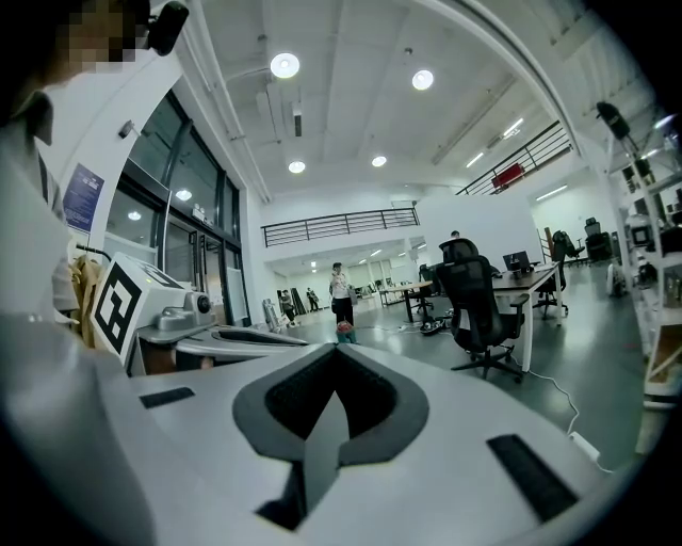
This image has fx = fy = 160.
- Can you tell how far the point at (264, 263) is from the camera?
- Its depth is about 5.468 meters.
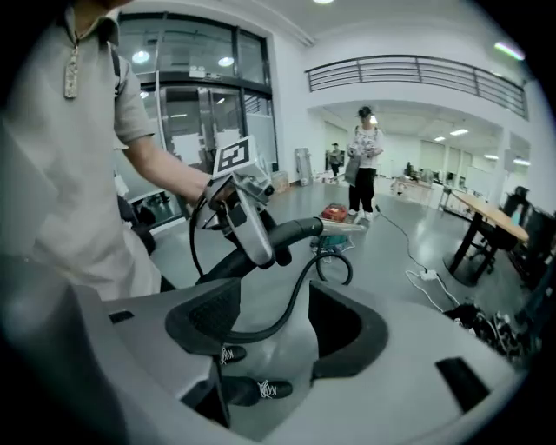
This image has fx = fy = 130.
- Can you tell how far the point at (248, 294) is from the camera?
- Its depth is about 0.972 meters.
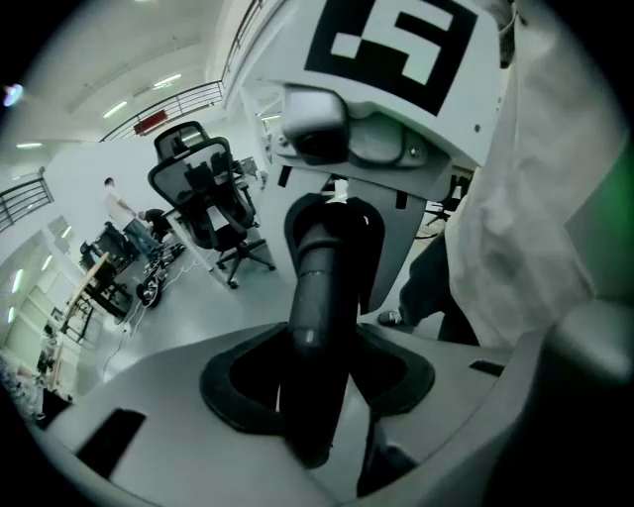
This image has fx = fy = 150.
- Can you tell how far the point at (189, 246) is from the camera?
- Its depth is about 1.240 meters.
